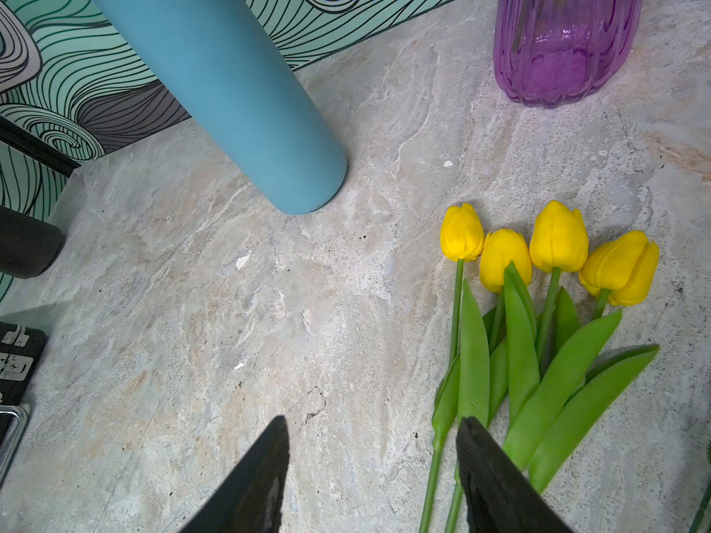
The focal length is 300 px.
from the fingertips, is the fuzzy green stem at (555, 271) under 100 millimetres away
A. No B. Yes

A

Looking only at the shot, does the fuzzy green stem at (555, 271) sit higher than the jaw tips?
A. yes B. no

A

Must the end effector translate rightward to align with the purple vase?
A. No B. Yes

B

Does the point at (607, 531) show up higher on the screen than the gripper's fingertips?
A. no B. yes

A

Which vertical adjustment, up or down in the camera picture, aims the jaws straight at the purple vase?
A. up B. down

A

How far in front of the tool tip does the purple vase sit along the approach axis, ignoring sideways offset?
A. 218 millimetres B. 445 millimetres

A

